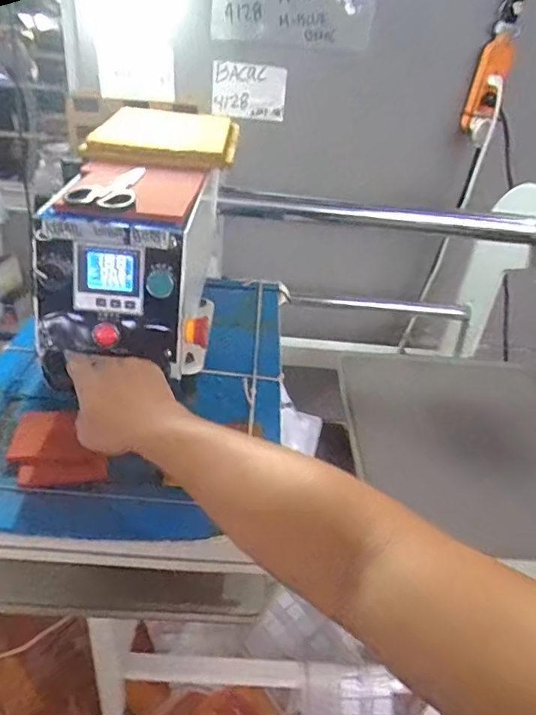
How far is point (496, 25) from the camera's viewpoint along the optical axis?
1.03 metres

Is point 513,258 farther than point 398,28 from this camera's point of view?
No

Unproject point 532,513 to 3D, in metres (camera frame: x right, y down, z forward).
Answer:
(0.422, 0.249, 0.841)

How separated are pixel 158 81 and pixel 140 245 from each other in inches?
29.81

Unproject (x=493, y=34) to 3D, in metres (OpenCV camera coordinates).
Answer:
(0.443, -0.633, 1.035)

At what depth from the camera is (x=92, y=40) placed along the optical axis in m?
1.07

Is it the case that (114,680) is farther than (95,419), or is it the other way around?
(114,680)

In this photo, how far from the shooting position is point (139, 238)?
54.1cm

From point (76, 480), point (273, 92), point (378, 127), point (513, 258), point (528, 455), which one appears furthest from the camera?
point (378, 127)

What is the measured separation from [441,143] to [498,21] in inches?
11.70

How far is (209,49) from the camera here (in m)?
1.07

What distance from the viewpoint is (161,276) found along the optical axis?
0.55 m

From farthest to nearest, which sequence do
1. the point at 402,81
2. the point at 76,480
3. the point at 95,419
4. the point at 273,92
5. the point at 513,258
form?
the point at 402,81
the point at 273,92
the point at 513,258
the point at 76,480
the point at 95,419

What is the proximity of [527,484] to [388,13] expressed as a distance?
3.826ft

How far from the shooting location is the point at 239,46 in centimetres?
107.5

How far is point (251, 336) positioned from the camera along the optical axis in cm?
86.2

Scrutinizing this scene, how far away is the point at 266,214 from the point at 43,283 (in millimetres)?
592

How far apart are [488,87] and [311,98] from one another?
2.604 feet

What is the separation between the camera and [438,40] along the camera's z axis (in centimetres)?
118.6

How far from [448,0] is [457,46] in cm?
9.9

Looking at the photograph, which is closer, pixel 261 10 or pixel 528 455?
pixel 528 455

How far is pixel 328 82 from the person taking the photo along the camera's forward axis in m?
1.65

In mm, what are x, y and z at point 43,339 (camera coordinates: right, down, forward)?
(-243, -20, 570)
